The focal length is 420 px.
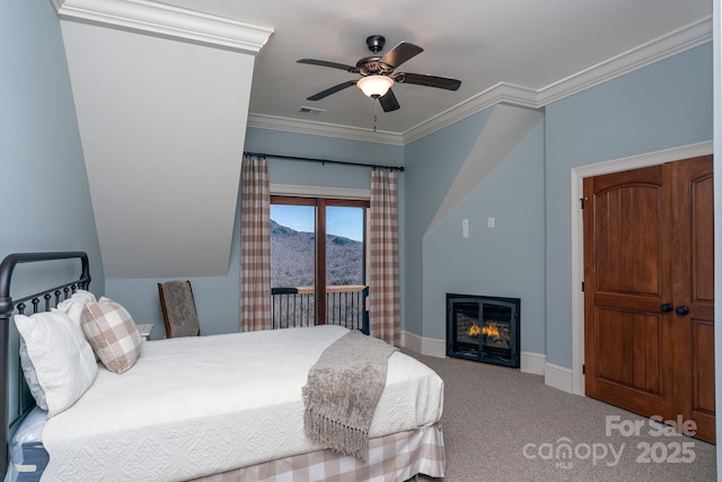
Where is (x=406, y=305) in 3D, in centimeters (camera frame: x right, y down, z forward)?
(61, 86, 569)

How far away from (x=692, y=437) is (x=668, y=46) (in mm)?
2767

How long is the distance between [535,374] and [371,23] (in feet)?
12.0

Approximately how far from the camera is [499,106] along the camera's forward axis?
4.18m

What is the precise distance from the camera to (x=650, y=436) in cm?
296

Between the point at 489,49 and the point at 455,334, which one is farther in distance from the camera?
the point at 455,334

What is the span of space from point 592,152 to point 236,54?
3.00m

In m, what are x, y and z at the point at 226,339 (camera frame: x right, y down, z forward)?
(-0.97, 0.70, 3.05)

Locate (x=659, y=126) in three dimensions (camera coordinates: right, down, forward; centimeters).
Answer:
(223, -85, 318)

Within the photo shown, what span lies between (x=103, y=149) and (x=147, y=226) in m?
0.87

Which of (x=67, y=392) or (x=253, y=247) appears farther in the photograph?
(x=253, y=247)

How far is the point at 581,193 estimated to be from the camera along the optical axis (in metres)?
3.79

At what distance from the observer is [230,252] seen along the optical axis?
15.3 feet

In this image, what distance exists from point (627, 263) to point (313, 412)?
281 centimetres

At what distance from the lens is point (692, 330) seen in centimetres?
297

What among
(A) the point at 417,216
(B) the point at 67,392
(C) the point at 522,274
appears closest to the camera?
(B) the point at 67,392

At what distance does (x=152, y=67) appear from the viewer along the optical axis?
9.57 feet

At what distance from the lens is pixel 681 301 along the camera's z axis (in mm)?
3037

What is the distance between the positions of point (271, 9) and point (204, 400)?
2328mm

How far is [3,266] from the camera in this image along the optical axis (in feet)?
5.18

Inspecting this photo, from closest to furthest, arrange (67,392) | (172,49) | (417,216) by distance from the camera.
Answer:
(67,392)
(172,49)
(417,216)

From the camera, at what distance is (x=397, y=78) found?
2830 millimetres
